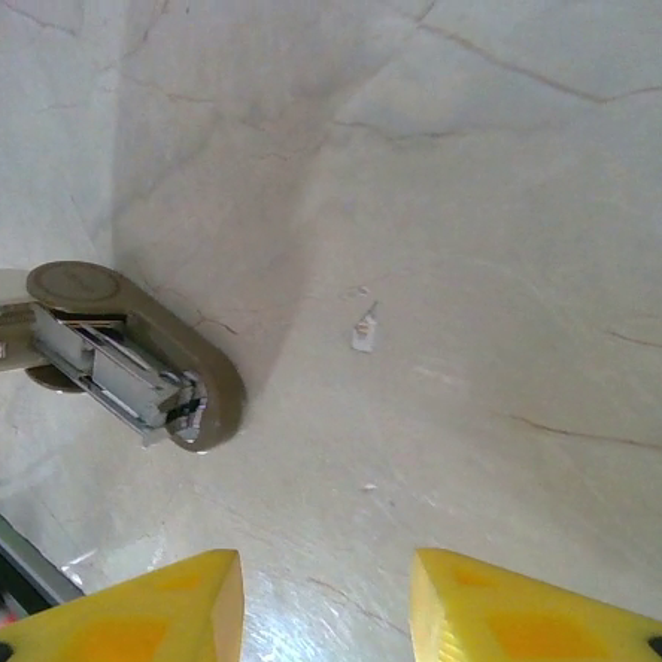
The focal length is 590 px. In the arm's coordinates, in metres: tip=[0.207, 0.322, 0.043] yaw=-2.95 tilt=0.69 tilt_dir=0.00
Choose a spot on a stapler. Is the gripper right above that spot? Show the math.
Stapler: at (125, 360)
Spot straight below the gripper: (426, 492)
Offset right in the picture ≈ -0.072 m
Offset up in the picture ≈ 0.019 m
Picture right, in the arm's axes = (cos(yaw), sin(yaw)) = (cos(-2.95), sin(-2.95)) = (-0.982, -0.190)
Picture up, in the arm's axes = (-sin(yaw), cos(yaw)) = (0.190, -0.982)
Move = offset right × picture right + offset up × picture up = -0.072 × (-0.982, -0.190) + 0.019 × (0.190, -0.982) = (0.074, -0.005) m
Goal = tip + move = (0.207, 0.322) + (0.074, -0.005) = (0.281, 0.317) m
Length of the move = √(0.074² + (-0.005)²) = 0.074 m
Lined up (within 0.02 m)? 0.074 ≥ 0.02, so no
